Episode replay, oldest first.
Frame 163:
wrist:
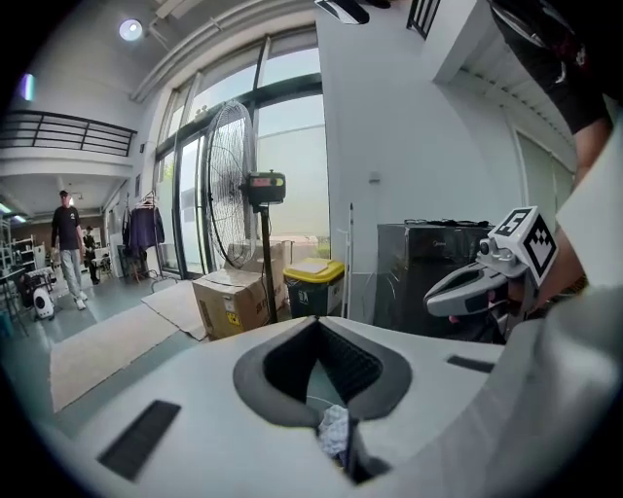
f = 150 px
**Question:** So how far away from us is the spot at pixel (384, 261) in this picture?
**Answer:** 74.7 centimetres.

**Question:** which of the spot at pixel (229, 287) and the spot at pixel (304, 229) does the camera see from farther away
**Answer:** The spot at pixel (304, 229).

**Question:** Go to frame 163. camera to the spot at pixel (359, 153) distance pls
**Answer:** 105.2 centimetres.

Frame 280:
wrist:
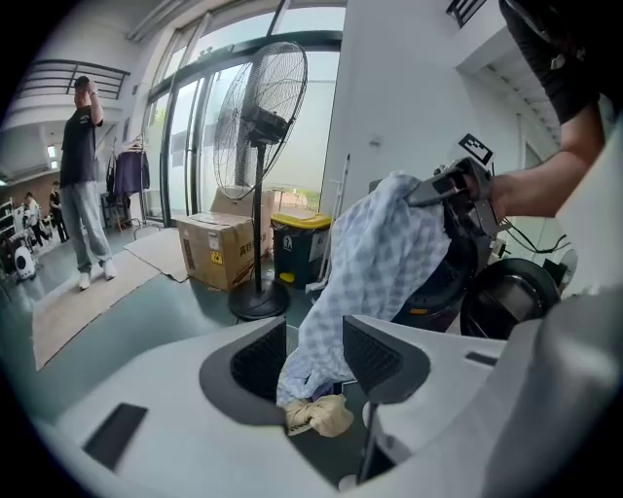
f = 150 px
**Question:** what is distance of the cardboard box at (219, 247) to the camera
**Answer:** 80.6 centimetres.

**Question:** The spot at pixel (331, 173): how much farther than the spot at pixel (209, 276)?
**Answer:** 18.0 centimetres.

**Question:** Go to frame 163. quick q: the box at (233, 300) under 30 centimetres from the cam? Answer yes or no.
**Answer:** No.

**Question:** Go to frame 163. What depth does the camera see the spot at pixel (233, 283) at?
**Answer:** 91.8 centimetres.

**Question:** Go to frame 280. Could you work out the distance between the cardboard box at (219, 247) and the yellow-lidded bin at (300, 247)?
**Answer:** 51.2 centimetres.

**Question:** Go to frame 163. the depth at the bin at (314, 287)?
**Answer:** 86.0 centimetres.

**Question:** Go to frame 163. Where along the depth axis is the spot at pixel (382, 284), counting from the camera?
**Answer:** 79.9 centimetres.

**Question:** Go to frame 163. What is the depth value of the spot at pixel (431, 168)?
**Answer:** 94.2 centimetres.

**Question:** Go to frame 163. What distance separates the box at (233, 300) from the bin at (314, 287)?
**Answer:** 48.8 centimetres.

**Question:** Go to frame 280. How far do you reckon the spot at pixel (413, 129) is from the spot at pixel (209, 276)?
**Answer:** 195.8 centimetres.

